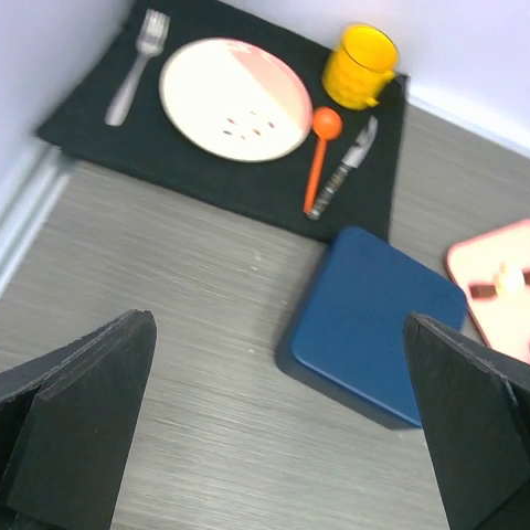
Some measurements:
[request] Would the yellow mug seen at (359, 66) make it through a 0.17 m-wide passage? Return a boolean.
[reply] true
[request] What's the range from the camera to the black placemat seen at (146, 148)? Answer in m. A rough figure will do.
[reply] 0.54
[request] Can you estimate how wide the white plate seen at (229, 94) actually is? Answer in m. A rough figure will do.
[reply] 0.21
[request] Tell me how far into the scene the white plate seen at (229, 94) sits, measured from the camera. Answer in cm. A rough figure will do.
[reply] 60
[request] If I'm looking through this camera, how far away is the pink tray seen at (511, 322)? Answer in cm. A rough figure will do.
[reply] 61
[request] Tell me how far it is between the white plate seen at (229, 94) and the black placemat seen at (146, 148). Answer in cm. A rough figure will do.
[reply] 15
